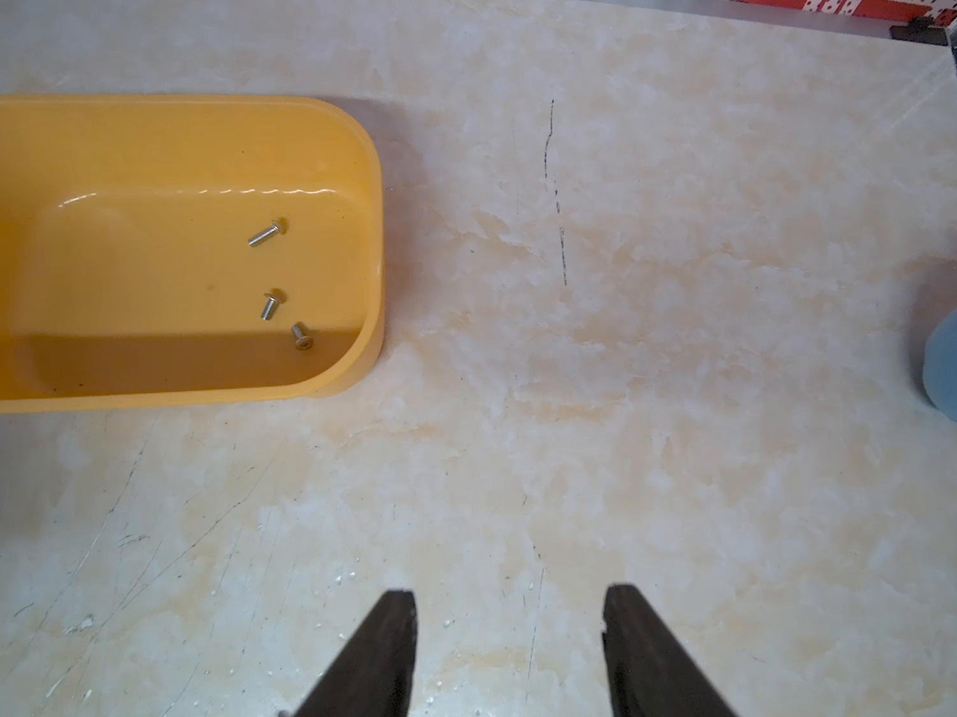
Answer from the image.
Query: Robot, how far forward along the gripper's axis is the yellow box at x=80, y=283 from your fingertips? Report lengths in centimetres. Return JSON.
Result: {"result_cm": 21.1}
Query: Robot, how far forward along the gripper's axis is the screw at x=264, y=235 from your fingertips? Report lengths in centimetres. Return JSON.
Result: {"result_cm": 23.8}
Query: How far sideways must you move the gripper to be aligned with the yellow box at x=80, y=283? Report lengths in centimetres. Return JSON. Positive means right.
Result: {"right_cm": -27.7}
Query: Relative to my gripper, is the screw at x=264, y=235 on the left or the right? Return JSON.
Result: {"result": "left"}
